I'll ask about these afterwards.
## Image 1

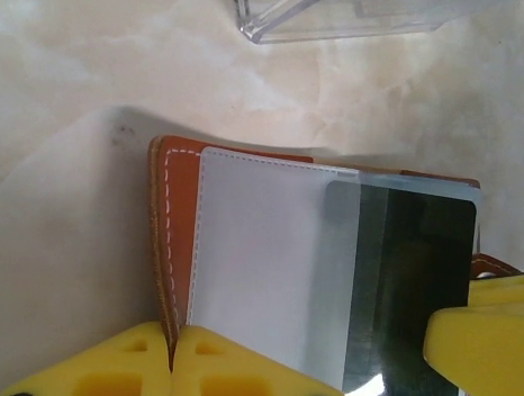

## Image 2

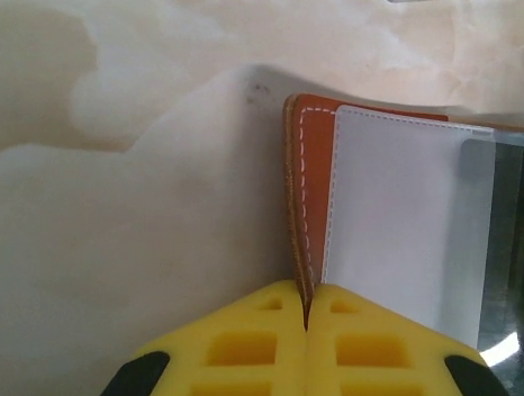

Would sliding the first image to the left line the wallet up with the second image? no
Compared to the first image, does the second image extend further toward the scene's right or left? left
